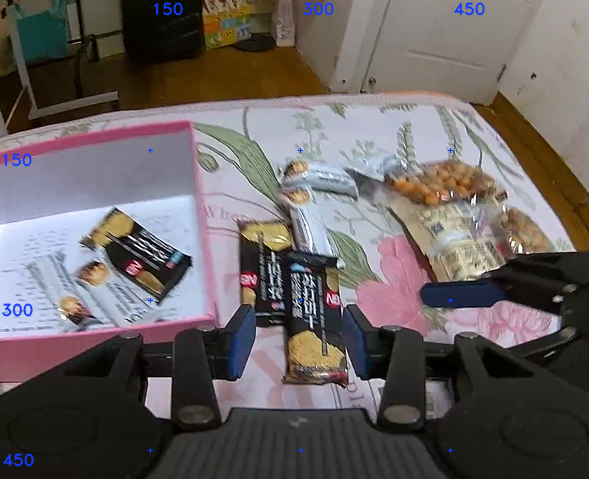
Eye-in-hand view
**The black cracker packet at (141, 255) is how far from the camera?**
33.0 centimetres

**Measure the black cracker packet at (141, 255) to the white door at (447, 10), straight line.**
150.6 centimetres

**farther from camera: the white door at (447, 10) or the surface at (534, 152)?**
the surface at (534, 152)

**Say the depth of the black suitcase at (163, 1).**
113.6 centimetres

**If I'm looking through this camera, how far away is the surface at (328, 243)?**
36.6 centimetres

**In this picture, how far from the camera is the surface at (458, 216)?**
38.5 centimetres

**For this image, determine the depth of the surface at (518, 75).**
142.2 centimetres

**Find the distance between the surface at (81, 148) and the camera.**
29.7 centimetres

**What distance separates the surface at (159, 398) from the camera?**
26.7 centimetres

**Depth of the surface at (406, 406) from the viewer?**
6.4 centimetres

